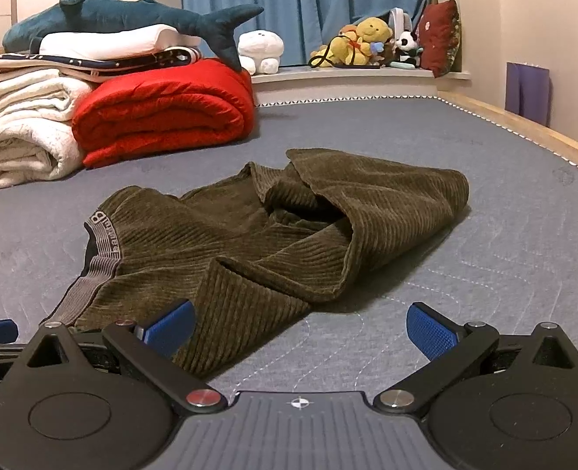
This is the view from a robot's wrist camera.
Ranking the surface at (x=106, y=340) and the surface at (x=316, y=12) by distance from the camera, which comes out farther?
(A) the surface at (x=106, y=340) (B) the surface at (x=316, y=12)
B
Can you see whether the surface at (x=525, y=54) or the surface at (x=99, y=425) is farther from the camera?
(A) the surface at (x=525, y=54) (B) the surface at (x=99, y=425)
A
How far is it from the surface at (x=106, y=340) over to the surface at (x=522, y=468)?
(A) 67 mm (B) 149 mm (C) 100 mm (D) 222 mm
C
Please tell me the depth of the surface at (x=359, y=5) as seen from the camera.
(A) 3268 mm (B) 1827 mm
B
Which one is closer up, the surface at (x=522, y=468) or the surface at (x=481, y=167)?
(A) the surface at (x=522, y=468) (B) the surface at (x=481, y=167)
A
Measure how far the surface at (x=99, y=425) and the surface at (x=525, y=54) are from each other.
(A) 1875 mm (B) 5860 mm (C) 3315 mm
A
